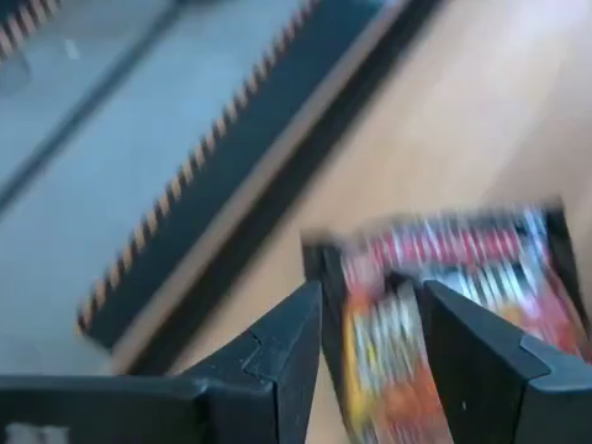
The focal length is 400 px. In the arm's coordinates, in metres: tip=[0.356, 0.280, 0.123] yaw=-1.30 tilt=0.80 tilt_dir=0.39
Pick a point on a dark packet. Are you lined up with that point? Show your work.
Dark packet: pixel (373, 339)
Where the gripper would land if lowered straight down: (378, 345)
Error right in the picture ≈ -0.002 m
Error up in the picture ≈ 0.003 m
Picture right, in the arm's axes = (cos(yaw), sin(yaw)) = (cos(-1.30), sin(-1.30)) = (0.267, -0.964)
Picture up, in the arm's axes = (-sin(yaw), cos(yaw)) = (0.964, 0.267)
Move = error right * picture right + error up * picture up = -0.002 * (0.267, -0.964) + 0.003 * (0.964, 0.267) = (0.002, 0.003) m
New position = tip + move = (0.356, 0.280) + (0.002, 0.003) = (0.358, 0.283) m
Distance to move = sqrt(0.002^2 + 0.003^2) = 0.004 m
Lined up (within 0.02 m)? 0.004 < 0.02, so yes
